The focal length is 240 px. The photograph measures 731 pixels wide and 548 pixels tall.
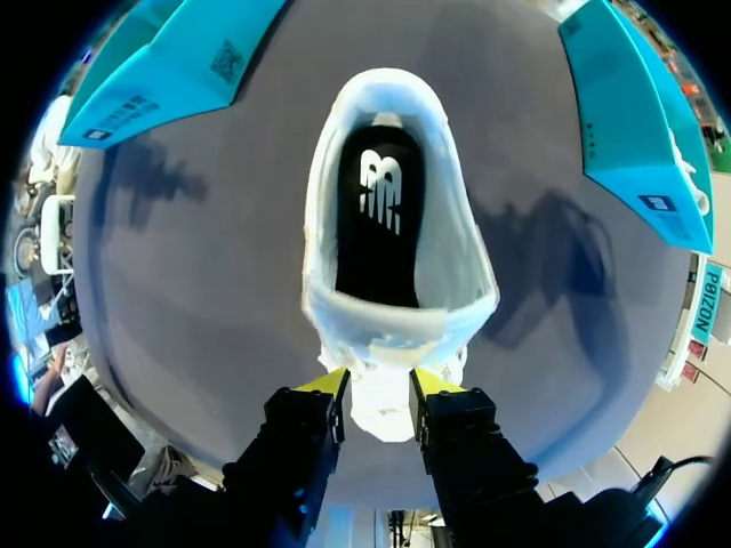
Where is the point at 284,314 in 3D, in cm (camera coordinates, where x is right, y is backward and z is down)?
(-9.5, -22.1, 3.3)

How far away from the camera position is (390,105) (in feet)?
0.30

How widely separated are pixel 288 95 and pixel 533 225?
0.919 ft

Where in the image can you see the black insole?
(376, 208)

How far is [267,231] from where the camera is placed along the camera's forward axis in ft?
0.67

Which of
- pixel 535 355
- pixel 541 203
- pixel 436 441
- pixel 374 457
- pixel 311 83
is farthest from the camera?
pixel 374 457

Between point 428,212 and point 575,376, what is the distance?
33.8cm

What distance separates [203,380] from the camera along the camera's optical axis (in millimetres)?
243

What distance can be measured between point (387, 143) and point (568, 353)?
329 mm

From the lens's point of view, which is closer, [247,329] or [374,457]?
[247,329]

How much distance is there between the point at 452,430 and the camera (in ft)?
0.23

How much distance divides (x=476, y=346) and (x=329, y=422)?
19.8 centimetres

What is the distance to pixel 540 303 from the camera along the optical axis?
22.5cm

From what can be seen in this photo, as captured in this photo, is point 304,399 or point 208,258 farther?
point 208,258

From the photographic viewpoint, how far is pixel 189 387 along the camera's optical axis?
247mm

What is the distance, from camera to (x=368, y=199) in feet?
0.53

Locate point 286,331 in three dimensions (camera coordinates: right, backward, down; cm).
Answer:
(-9.6, -22.5, 5.1)

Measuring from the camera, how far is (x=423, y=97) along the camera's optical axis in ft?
0.27
